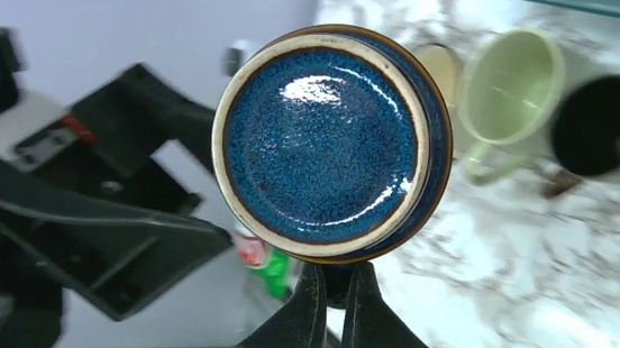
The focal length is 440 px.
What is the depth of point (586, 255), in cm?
36.1
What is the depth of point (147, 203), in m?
0.280
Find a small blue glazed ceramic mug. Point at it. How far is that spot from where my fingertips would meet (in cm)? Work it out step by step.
Where the fingertips would meet: pixel (344, 270), depth ≈ 14.9 cm
Small blue glazed ceramic mug: pixel (333, 130), depth ≈ 10.1 cm
Forward = object depth - fingertip depth = 10.1 - 14.9 = -4.8 cm
Right of the fingertips ≈ -0.1 cm
Down from the fingertips ≈ -3.8 cm
Total distance = sqrt(forward^2 + right^2 + down^2) = sqrt((-4.8)^2 + (-0.1)^2 + (-3.8)^2) = 6.1 cm
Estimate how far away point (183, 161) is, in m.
0.732
